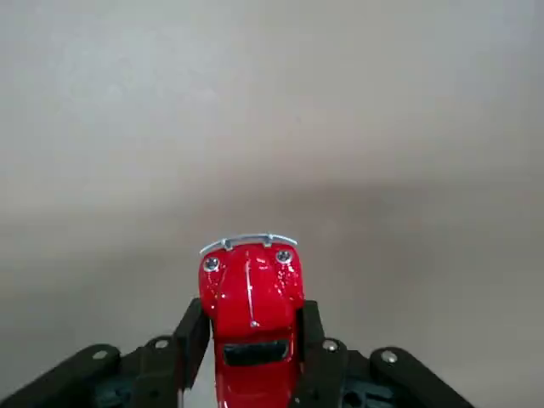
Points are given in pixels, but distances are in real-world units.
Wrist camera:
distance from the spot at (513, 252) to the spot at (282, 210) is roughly 0.225 meters
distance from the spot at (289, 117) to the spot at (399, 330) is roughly 0.235 meters
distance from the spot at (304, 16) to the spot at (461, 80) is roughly 0.140 meters
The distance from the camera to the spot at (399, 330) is 0.329 meters.
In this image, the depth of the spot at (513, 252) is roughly 0.311 meters.
